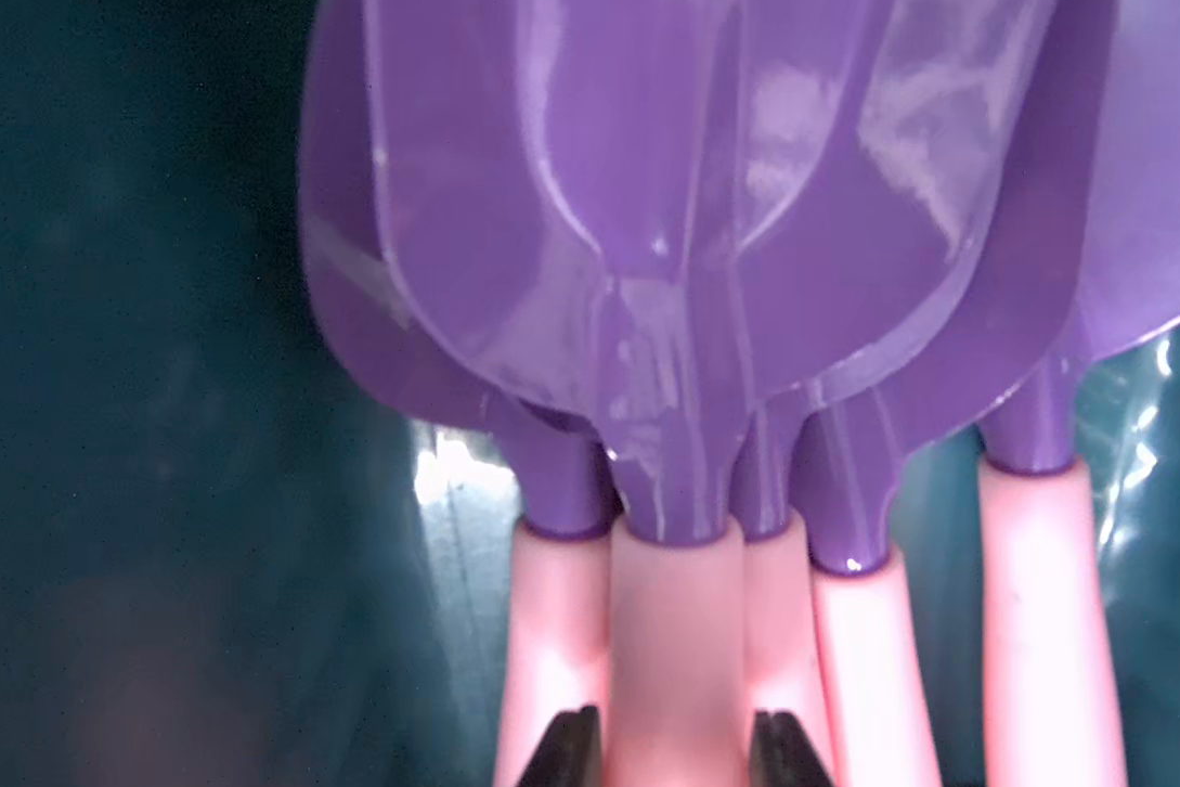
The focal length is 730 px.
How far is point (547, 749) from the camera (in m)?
0.09
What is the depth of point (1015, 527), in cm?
11.6
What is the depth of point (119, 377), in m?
0.07
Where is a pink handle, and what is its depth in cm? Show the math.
Position in the image: (1055, 734)
Opposite edges: (986, 723), (1119, 713)
Apparent size = √((1119 − 986)² + (723 − 713)²) = 133 px
True size ≈ 2.1 cm
Depth = focal length × true size / apparent size = 730 × 2.1 / 133 = 11.5 cm
